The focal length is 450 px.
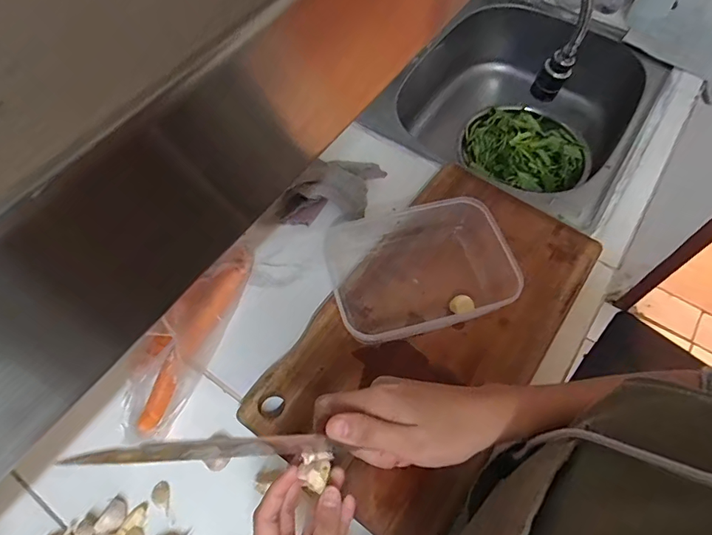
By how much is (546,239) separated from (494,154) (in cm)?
26.0

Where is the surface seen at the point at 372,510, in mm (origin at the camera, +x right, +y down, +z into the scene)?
(15, 224, 413)

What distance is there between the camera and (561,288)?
52.9cm

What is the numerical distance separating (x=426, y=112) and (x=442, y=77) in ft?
0.371

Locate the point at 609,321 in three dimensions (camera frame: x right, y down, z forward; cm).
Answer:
(86.1, 18.4, 152.7)

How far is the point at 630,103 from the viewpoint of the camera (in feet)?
2.835

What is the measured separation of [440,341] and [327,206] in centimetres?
22.4

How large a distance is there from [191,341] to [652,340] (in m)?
1.556

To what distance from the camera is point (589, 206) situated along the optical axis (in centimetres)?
61.1

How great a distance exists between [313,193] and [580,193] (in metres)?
0.365

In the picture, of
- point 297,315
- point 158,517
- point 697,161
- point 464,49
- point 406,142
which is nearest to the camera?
point 158,517

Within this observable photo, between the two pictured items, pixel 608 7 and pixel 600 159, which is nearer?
pixel 608 7

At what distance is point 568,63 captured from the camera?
63.2 cm

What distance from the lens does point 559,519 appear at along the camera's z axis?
23.1 cm

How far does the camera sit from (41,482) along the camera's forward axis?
17.89 inches

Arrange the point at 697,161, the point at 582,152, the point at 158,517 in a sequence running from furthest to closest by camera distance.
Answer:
the point at 697,161
the point at 582,152
the point at 158,517

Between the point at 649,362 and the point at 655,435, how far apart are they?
4.867 ft

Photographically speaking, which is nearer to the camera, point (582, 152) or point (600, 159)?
point (582, 152)

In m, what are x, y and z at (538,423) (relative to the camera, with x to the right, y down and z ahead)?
(0.122, 0.104, 0.302)

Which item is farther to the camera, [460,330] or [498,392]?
[460,330]

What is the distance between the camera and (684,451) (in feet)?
0.711

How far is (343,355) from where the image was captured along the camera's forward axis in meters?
0.479

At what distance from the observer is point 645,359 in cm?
147.5
